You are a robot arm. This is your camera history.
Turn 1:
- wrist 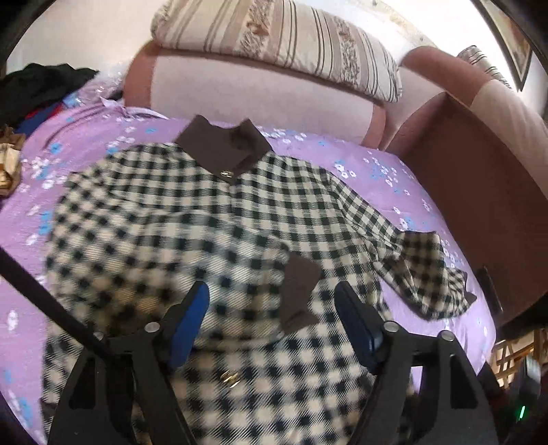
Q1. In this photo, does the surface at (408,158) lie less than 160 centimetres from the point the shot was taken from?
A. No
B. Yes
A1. B

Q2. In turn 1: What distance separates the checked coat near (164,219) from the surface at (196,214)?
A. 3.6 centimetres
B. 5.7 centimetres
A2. A

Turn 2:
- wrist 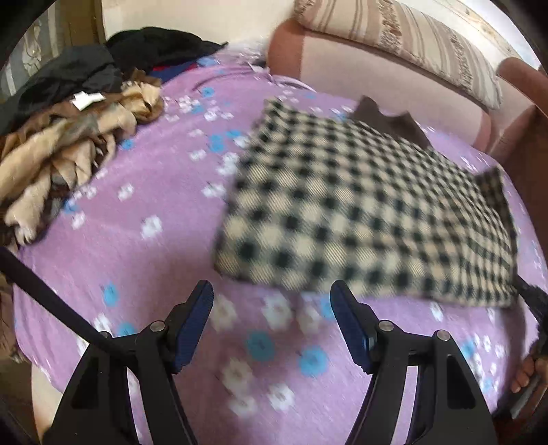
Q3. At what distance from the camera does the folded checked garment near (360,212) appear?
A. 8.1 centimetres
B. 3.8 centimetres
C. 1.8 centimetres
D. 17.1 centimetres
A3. D

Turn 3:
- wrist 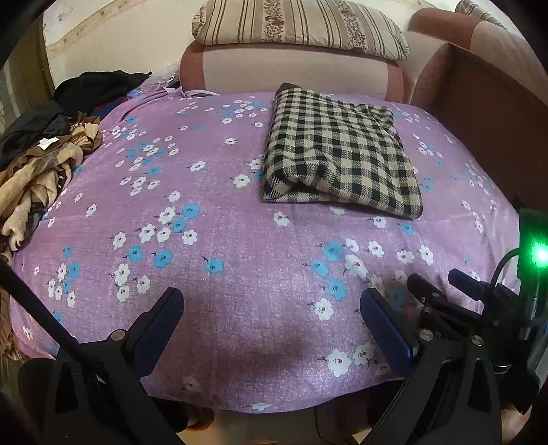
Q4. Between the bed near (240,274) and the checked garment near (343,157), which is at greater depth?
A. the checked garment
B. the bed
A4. A

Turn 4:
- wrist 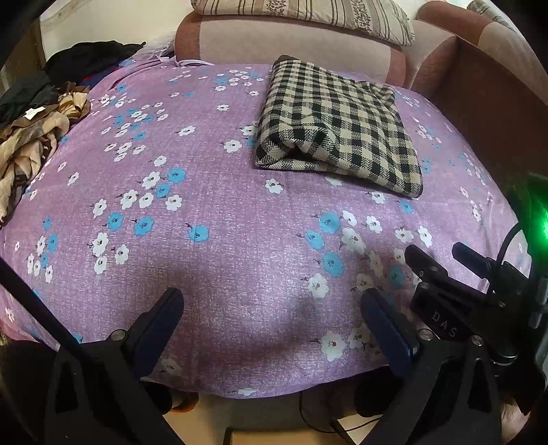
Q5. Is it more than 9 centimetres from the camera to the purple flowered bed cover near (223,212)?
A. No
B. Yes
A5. B

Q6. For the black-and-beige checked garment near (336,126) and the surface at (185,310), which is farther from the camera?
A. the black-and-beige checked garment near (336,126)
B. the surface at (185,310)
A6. A

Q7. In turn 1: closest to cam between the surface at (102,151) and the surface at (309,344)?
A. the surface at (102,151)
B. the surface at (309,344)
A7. B

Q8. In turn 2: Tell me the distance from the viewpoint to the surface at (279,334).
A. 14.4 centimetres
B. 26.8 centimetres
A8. A

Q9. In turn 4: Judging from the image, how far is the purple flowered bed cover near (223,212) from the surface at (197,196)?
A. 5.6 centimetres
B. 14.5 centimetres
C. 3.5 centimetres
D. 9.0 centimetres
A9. C

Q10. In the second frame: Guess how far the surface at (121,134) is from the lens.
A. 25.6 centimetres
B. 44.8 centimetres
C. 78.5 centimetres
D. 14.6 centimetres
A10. A

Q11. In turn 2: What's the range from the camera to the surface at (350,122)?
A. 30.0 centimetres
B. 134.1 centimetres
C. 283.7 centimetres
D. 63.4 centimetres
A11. A

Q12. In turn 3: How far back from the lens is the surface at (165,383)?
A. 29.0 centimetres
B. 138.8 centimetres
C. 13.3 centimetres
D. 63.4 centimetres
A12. C

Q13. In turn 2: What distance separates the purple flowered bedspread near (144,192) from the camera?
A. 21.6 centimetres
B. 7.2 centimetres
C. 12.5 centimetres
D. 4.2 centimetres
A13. A

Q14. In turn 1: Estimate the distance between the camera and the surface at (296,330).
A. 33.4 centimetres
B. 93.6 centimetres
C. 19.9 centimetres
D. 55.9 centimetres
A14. C

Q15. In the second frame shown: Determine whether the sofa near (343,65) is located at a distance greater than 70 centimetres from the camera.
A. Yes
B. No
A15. B

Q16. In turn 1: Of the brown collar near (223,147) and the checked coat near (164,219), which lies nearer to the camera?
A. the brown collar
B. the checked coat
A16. B

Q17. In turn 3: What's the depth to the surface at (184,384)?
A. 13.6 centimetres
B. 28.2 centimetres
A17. A

